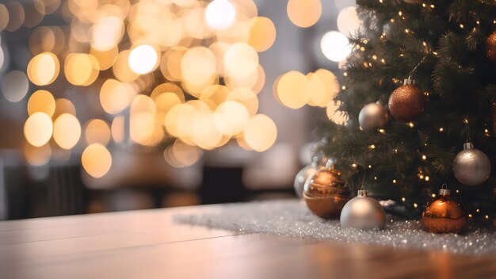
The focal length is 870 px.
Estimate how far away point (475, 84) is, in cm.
112.3
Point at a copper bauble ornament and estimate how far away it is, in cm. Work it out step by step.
Position in the image: (326, 192)
Edges: (326, 217), (329, 160)
Size in pixels = sqrt((329 - 326)^2 + (217 - 160)^2) = 57 px
Real size: about 7.8 cm
Distance from the camera = focal length * real size / size in pixels = 870 * 7.8 / 57 = 119.1 cm
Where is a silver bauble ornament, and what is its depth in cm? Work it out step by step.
Position in the image: (363, 213)
Edges: (341, 211), (385, 215)
Size in pixels = sqrt((385 - 341)^2 + (215 - 211)^2) = 44 px
Real size: about 5.6 cm
Distance from the camera = focal length * real size / size in pixels = 870 * 5.6 / 44 = 110.7 cm
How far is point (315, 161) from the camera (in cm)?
129.2
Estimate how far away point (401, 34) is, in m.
1.165
